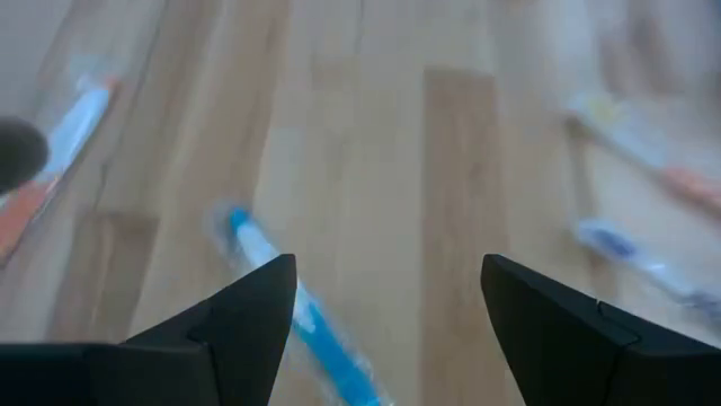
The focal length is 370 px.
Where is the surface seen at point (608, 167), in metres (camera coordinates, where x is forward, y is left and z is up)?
(0.218, -0.148, 0.024)

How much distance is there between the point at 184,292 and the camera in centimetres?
16.8

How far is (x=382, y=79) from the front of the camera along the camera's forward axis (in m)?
0.224

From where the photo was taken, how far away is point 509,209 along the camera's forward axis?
0.201 m

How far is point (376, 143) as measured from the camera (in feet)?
0.680

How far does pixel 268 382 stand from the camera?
8.2 centimetres

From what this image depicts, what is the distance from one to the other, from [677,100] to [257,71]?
276 mm

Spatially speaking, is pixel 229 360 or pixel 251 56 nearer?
pixel 229 360

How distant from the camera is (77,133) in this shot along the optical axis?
186mm

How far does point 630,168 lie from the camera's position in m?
0.219

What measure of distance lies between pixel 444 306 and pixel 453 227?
4.2 cm

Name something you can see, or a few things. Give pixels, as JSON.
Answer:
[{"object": "blue toothbrush", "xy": [300, 310]}]

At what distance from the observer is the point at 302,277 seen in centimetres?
17.6

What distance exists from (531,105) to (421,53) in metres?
0.077

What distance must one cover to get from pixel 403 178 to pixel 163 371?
6.61 inches

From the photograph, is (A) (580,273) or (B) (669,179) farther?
(B) (669,179)

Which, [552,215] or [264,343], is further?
[552,215]

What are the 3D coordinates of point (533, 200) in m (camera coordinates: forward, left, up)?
(0.204, -0.096, 0.004)
